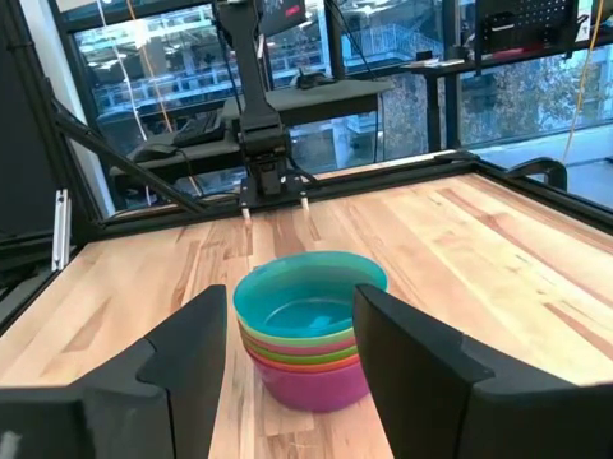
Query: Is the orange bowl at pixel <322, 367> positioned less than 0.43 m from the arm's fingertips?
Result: Yes.
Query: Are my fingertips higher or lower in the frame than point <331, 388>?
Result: The fingertips are higher in the frame.
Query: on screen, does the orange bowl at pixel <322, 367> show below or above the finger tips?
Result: In the picture, the orange bowl at pixel <322, 367> is below the finger tips.
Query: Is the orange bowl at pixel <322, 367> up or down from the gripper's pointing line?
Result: For pointing at the orange bowl at pixel <322, 367>, the required vertical shift in the tool frame is down.
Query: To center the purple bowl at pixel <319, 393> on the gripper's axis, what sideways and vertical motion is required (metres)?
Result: Just 0.035 m right and 0.154 m down.
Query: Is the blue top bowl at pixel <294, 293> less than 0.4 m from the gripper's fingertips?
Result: Yes.
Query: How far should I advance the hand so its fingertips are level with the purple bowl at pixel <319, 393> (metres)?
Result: Estimated 0.136 m.
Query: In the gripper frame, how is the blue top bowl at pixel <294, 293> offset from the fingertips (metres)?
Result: The gripper should go 0.023 m right, 0.121 m down and 0.219 m forward.
